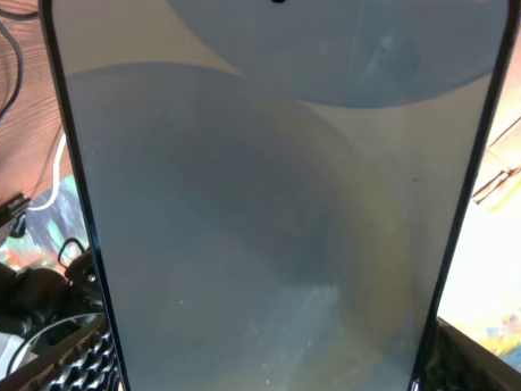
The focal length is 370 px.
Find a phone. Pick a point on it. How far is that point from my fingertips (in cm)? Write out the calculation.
Where the fingertips would meet: at (252, 336), depth ≈ 9.5 cm
Phone: at (278, 227), depth ≈ 7.6 cm
Ahead = object depth − fingertip depth = 7.6 − 9.5 = -1.9 cm
Right of the fingertips ≈ 0.6 cm
Down from the fingertips ≈ -2.9 cm
Straight-line distance = √(ahead² + right² + down²) = √((-1.9)² + 0.6² + (-2.9)²) = 3.5 cm
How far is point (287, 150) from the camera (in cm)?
7.0
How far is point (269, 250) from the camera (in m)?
0.078
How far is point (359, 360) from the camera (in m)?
0.088
